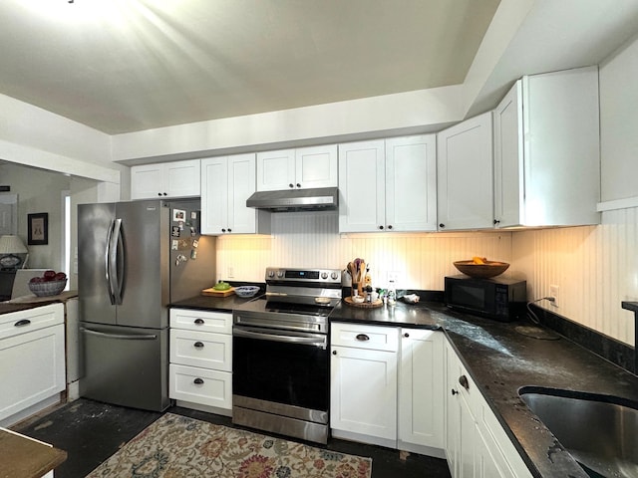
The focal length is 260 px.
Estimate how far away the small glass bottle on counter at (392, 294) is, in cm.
234.7
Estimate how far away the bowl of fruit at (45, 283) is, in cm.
244.0
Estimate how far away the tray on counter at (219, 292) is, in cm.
262.6
